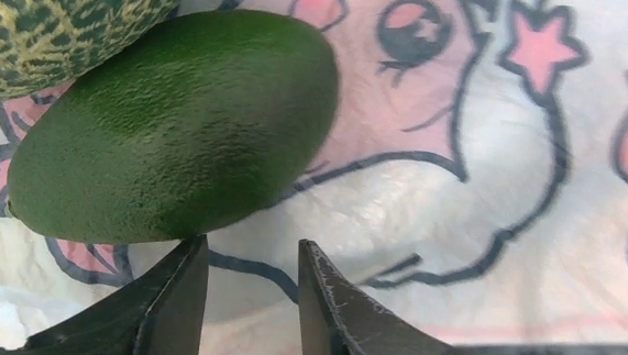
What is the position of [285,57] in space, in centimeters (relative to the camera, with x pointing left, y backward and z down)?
(0.8, -13.0, -3.3)

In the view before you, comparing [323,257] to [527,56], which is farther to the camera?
[527,56]

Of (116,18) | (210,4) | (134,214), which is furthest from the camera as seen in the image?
(210,4)

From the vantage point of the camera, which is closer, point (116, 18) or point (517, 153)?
point (116, 18)

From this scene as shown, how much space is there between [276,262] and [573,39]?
12.6 cm

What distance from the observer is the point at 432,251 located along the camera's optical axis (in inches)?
6.75

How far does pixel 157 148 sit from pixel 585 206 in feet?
0.483

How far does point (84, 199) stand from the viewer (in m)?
0.125

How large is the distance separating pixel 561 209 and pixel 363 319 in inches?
4.61

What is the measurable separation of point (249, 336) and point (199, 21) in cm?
11.2

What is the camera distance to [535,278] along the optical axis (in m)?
0.183

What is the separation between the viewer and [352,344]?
71 millimetres

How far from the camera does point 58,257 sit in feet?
0.523

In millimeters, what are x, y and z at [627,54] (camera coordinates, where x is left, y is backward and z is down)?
(-105, -165, -41)

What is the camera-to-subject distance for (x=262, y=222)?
0.165 metres

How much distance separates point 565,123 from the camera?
166 mm

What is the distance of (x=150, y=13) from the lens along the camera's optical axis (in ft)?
0.387

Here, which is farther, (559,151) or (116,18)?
(559,151)

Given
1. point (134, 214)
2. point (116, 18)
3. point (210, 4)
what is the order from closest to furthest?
1. point (116, 18)
2. point (134, 214)
3. point (210, 4)

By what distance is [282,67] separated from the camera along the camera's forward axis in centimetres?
12.9

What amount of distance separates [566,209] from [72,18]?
0.542ft

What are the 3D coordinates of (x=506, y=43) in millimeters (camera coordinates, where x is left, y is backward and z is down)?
(-63, -160, -44)

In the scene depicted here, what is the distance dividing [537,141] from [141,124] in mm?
129
